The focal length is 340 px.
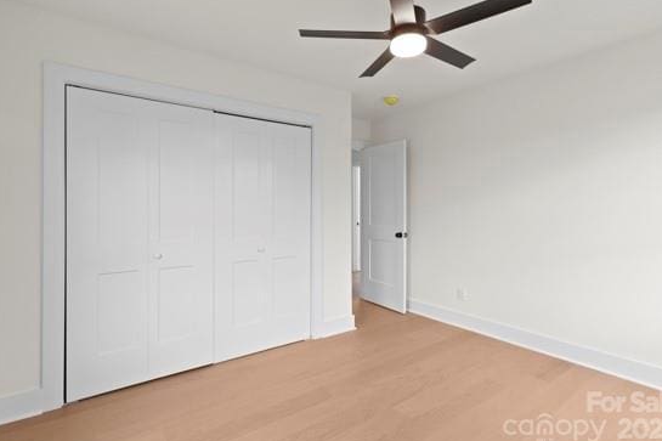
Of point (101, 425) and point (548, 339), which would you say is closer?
point (101, 425)

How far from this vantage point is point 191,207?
2.57 m

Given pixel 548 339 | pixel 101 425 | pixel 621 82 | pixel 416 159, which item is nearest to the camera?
pixel 101 425

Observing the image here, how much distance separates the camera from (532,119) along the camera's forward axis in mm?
2852

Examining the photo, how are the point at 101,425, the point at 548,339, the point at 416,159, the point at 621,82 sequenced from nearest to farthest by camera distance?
the point at 101,425
the point at 621,82
the point at 548,339
the point at 416,159

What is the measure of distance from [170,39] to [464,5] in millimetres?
1949

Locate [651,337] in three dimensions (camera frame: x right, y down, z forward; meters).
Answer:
(2.21, 0.80, 2.28)

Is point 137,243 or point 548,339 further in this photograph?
point 548,339

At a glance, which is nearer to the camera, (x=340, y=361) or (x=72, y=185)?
(x=72, y=185)

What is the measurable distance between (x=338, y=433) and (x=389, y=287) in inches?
92.0

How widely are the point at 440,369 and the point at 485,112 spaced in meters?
2.36

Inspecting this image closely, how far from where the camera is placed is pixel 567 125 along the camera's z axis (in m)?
2.63

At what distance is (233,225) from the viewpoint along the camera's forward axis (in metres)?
2.77

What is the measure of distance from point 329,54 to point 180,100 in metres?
1.16

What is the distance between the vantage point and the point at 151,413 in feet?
6.81

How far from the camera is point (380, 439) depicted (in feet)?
5.94

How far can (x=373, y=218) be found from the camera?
4279mm

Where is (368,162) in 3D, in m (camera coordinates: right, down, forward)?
(0.49, -0.76, 4.34)

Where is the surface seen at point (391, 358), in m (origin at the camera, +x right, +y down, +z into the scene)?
(0.50, 1.13, 2.76)

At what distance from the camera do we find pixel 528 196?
290 centimetres

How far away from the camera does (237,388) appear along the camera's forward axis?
2.35 metres

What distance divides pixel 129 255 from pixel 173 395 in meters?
0.97

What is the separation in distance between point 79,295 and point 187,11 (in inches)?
74.4
